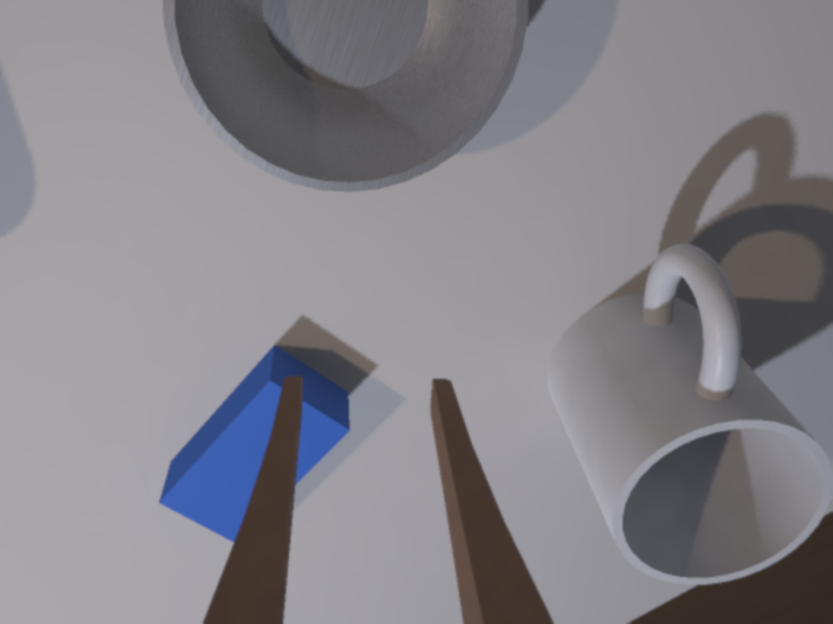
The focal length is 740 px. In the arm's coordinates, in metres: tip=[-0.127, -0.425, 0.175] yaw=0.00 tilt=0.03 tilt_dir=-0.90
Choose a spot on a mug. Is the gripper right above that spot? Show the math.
Mug: pixel (662, 404)
Where the gripper would land: (348, 142)
Offset right in the picture ≈ 0.096 m
Offset up in the picture ≈ -0.067 m
Picture right, in the arm's axes = (cos(yaw), sin(yaw)) = (cos(0.00), sin(0.00)) = (1.000, 0.000)
Picture up, in the arm's axes = (-sin(yaw), cos(yaw)) = (0.000, 1.000)
Move = offset right * picture right + offset up * picture up = 0.096 * (1.000, 0.000) + (-0.067) * (0.000, 1.000) = (0.096, -0.067) m
Goal = tip + move = (-0.127, -0.425) + (0.096, -0.067) = (-0.031, -0.492) m
Distance to move = sqrt(0.096^2 + (-0.067)^2) = 0.117 m
Lined up (within 0.02 m)? 0.117 >= 0.02, so no
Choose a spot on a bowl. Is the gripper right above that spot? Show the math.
Bowl: pixel (345, 41)
Where the gripper would land: (348, 142)
Offset right in the picture ≈ -0.001 m
Offset up in the picture ≈ 0.027 m
Picture right, in the arm's axes = (cos(yaw), sin(yaw)) = (cos(0.00), sin(0.00)) = (1.000, 0.000)
Picture up, in the arm's axes = (-sin(yaw), cos(yaw)) = (0.000, 1.000)
Move = offset right * picture right + offset up * picture up = -0.001 * (1.000, 0.000) + 0.027 * (0.000, 1.000) = (-0.001, 0.027) m
Goal = tip + move = (-0.127, -0.425) + (-0.001, 0.027) = (-0.128, -0.398) m
Distance to move = sqrt((-0.001)^2 + 0.027^2) = 0.027 m
Lined up (within 0.02 m)? 0.027 >= 0.02, so no
